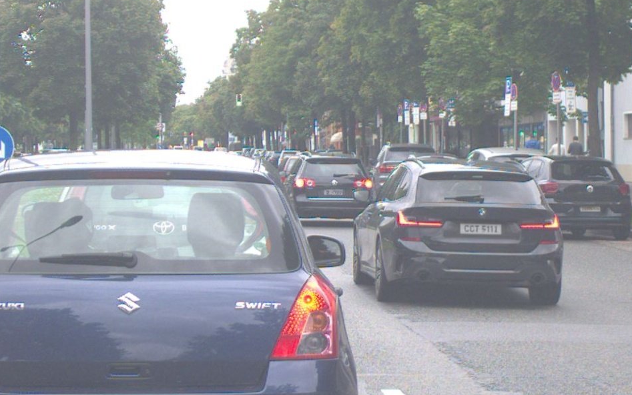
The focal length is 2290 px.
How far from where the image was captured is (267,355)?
8.12 meters

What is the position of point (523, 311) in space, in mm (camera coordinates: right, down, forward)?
(1970, 1078, 21786)

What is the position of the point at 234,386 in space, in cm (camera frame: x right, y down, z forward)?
(-29, 66, 806)

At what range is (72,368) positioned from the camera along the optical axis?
8016mm

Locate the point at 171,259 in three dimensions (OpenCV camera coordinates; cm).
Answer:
(-51, 22, 805)

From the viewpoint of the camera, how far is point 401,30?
65.7 m

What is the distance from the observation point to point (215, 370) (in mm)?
8029

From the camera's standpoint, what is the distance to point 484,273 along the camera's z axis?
21.5 m

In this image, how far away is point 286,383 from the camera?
8.11 m

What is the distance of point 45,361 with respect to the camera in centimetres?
806

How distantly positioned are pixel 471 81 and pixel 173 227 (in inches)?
2061

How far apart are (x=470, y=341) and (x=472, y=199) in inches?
144

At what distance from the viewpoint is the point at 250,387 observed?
8.10 m

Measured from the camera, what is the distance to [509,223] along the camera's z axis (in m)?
21.5

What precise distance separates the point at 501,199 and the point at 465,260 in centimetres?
68

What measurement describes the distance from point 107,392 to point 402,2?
61213 millimetres
